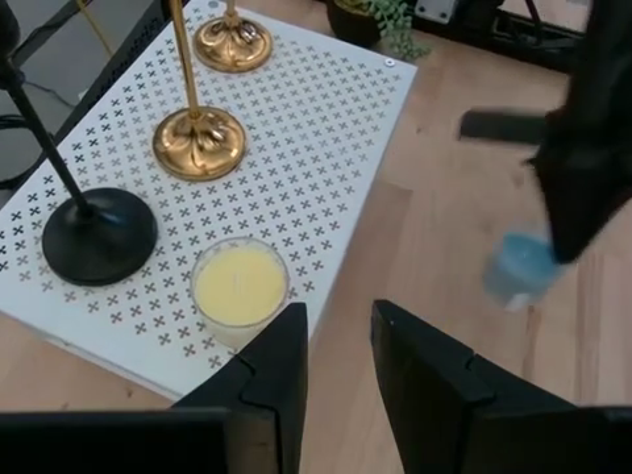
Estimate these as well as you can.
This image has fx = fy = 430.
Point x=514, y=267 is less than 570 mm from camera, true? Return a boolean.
true
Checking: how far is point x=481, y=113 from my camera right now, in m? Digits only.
0.276
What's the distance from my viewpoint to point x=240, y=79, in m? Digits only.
0.347
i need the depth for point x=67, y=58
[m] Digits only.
1.677
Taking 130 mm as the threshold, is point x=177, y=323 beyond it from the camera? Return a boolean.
true
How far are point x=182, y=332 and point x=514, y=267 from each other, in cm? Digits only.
23.5
